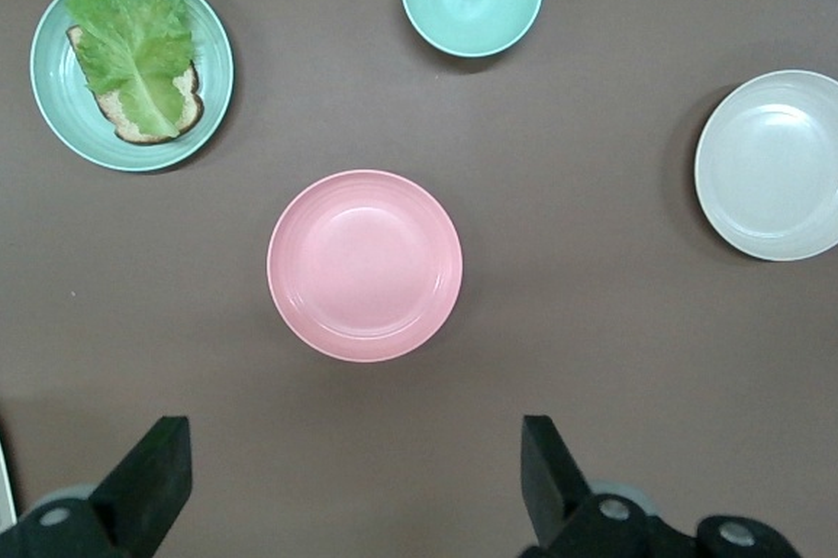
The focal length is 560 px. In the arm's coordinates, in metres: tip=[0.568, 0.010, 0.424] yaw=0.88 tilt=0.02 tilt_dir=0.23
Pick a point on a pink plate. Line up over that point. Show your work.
Pink plate: at (364, 261)
Where the gripper would land: (378, 237)
Error right in the picture ≈ -0.015 m
Error up in the picture ≈ -0.026 m
Picture right, in the arm's axes = (cos(yaw), sin(yaw)) = (cos(0.88), sin(0.88)) = (0.637, 0.771)
Picture up, in the arm's axes = (-sin(yaw), cos(yaw)) = (-0.771, 0.637)
Move = error right · picture right + error up · picture up = -0.015 · (0.637, 0.771) + (-0.026) · (-0.771, 0.637) = (0.010, -0.028) m
Target = tip + move = (0.568, 0.010) + (0.010, -0.028) = (0.578, -0.018) m
Length of the move = √(0.010² + (-0.028)²) = 0.030 m
Already lined up (within 0.02 m)? 0.030 ≥ 0.02, so no
